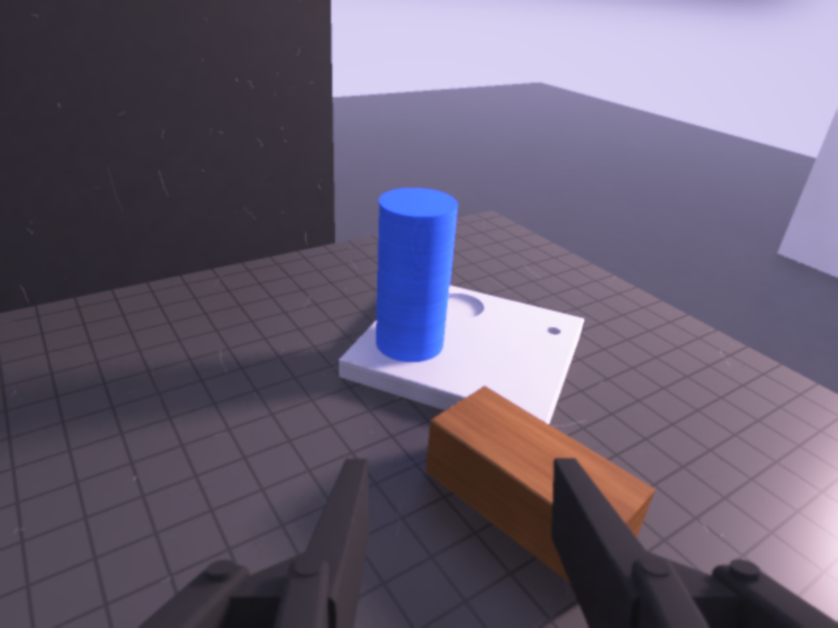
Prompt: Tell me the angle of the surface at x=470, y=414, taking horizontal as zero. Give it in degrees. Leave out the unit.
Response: 0

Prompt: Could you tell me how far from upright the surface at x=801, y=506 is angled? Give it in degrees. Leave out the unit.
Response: 90

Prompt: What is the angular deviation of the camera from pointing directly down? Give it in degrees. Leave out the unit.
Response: 59

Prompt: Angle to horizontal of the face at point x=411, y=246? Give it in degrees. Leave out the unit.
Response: 90

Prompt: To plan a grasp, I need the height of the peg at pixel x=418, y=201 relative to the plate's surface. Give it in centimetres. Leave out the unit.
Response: 7

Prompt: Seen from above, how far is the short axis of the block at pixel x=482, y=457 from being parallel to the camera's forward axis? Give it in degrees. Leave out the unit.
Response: 45

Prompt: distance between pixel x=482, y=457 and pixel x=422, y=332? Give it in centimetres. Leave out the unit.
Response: 7

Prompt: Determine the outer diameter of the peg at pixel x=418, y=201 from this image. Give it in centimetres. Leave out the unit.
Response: 3

